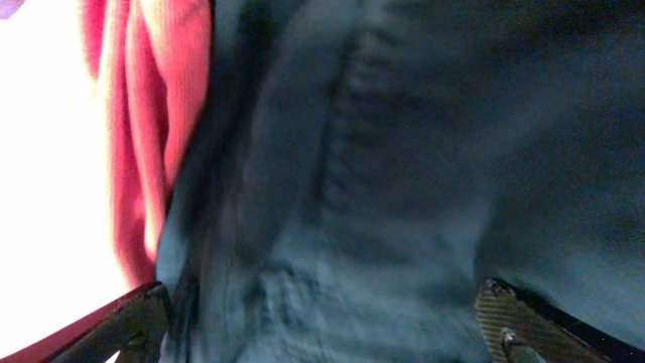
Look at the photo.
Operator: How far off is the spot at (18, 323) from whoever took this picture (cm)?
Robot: 12.5
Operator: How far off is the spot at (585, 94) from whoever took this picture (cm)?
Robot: 8.3
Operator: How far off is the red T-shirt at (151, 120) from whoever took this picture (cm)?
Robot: 8.4
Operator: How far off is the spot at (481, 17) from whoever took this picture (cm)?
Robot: 8.0
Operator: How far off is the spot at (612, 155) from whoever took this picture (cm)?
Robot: 8.6
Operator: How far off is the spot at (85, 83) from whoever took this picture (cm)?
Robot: 8.4
